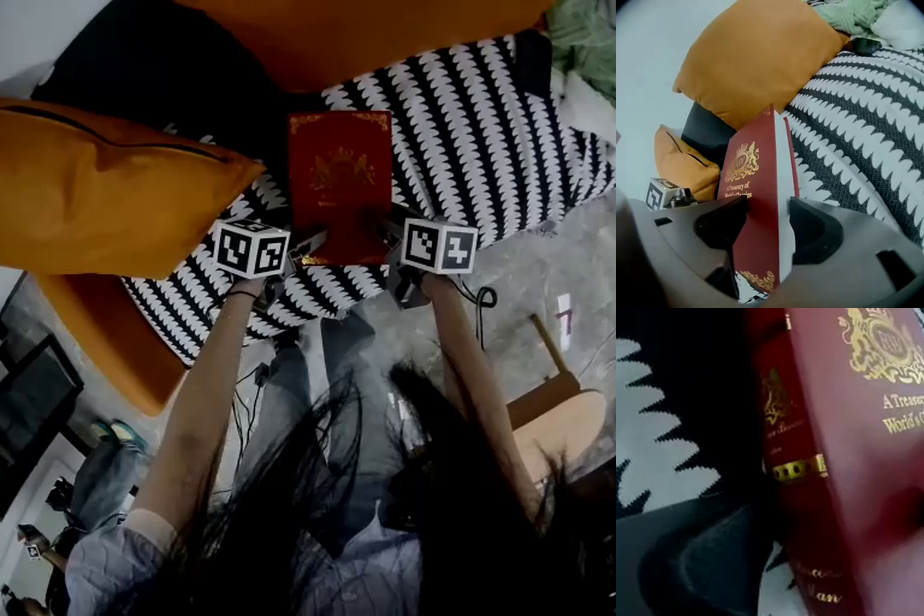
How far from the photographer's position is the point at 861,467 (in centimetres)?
8.8

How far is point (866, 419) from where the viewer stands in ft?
0.30

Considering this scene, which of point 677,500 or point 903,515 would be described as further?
point 677,500

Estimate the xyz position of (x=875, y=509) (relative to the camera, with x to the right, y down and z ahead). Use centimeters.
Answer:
(4.3, 2.2, 8.8)

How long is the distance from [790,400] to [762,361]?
25 millimetres

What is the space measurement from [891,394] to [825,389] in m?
0.04

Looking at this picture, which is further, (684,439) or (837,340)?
(684,439)

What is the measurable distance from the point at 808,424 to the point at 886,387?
0.05 m

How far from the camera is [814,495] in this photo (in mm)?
87

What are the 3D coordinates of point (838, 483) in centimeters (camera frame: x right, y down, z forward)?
(2.5, 0.9, 8.3)

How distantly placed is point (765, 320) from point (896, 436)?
86 mm

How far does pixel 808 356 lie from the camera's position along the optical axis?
0.08 m

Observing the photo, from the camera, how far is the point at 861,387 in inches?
3.55

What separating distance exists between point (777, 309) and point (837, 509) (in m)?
0.09

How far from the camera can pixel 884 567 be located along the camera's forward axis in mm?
87

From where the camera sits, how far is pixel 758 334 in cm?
9.3

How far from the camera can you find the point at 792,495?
0.313 feet

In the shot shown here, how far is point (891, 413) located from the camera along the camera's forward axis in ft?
0.31

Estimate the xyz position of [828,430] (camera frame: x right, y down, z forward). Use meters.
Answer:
(0.023, -0.012, 0.084)

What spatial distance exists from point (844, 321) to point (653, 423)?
0.370 ft

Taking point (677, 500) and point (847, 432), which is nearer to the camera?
point (847, 432)
